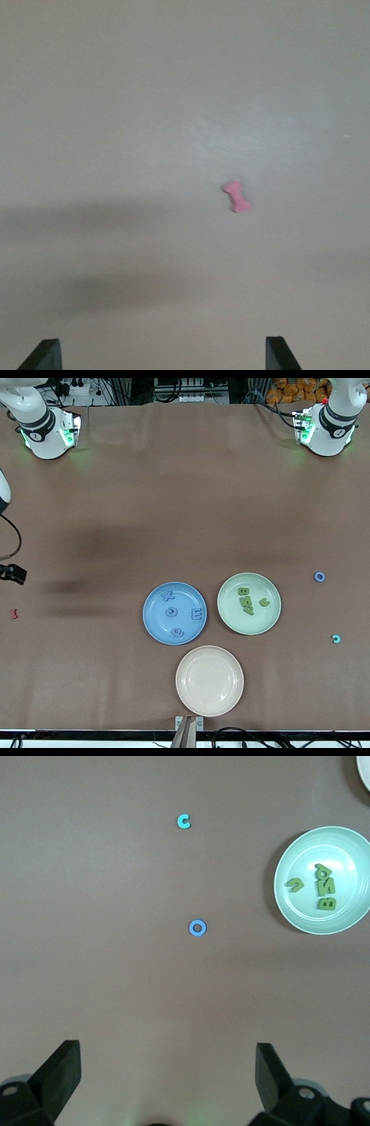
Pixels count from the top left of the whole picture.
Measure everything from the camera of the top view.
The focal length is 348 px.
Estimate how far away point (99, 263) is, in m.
0.361
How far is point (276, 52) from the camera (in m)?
0.346
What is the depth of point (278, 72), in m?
0.349
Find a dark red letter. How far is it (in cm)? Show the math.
Location: (235, 196)
Edges: (230, 183), (242, 212)
Size in pixels = sqrt((242 - 230)^2 + (212 - 183)^2) = 31 px
Physical size: about 3.2 cm
Distance = focal length * physical size / size in pixels = 348 * 3.2 / 31 = 35.9 cm
